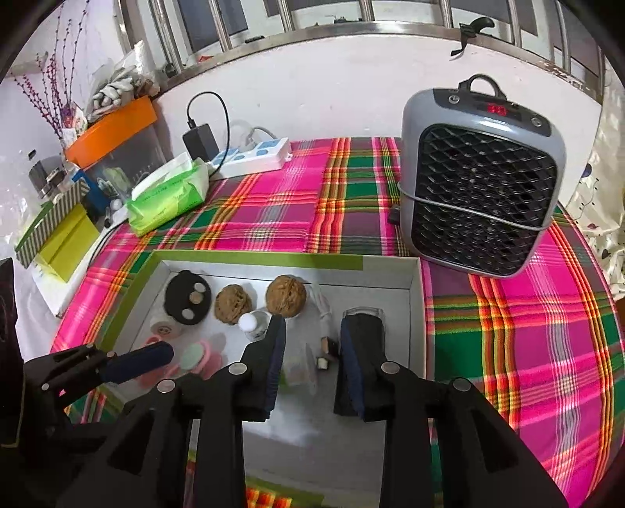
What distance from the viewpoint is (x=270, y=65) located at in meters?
0.327

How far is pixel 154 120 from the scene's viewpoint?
1.336ft

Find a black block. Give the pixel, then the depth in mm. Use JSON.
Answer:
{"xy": [341, 398], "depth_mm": 121}

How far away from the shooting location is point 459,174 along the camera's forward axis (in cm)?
11.3

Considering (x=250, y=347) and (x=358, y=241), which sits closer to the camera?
(x=250, y=347)

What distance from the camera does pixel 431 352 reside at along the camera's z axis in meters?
0.136

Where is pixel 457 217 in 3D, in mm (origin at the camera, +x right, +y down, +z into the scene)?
(94, -29, 132)

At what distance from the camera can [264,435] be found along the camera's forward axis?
0.119 metres

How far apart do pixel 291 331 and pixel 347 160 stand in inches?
10.39

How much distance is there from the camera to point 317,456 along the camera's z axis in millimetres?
106

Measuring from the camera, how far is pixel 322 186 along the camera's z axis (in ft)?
0.940

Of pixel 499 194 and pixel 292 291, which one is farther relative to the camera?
pixel 292 291

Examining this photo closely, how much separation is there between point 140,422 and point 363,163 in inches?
13.72

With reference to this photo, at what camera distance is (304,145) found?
389 mm

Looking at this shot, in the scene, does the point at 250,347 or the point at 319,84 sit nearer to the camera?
the point at 250,347

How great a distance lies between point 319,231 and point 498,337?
180 millimetres

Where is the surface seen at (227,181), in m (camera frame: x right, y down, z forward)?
(-0.134, -0.128, 0.351)

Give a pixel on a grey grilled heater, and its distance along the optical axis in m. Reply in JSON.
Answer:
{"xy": [483, 176], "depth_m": 0.105}

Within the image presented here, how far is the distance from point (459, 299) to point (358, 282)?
80 millimetres
